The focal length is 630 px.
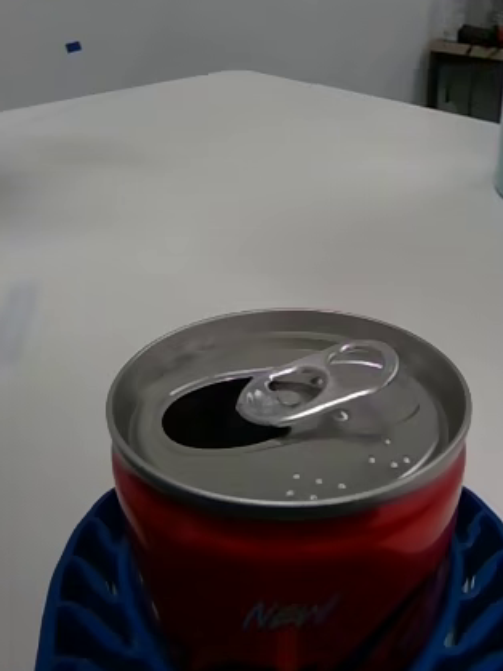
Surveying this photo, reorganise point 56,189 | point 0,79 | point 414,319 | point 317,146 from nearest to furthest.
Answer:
point 414,319 < point 56,189 < point 317,146 < point 0,79

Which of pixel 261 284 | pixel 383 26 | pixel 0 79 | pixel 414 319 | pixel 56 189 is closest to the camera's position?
pixel 414 319

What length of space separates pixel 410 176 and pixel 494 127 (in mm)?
173

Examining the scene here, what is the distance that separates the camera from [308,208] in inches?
17.44

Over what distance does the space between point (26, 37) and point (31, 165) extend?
0.79 metres

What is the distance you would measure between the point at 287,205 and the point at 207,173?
106 mm

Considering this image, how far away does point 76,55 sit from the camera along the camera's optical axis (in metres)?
1.26

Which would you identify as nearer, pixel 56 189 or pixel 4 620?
pixel 4 620

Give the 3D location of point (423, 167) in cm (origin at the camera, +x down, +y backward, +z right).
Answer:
(-13.8, -50.2, 14.2)

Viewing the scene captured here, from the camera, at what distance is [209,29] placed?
4.560 feet

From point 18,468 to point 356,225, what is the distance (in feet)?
0.85

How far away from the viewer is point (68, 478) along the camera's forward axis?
240 mm

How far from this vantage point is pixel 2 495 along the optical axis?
236mm

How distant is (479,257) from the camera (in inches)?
14.31

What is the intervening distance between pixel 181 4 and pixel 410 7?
73.2 centimetres

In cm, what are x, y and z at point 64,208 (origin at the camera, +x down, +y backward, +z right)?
(-9.5, -47.3, -14.0)

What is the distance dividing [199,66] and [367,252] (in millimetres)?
1200

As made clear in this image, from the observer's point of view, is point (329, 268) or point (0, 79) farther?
point (0, 79)

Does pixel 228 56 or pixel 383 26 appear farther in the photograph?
pixel 383 26

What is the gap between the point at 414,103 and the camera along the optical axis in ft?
6.08

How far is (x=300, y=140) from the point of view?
59.0cm

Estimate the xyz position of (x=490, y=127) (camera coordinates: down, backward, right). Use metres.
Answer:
(-0.205, -0.591, 0.235)

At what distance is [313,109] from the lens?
68.6cm
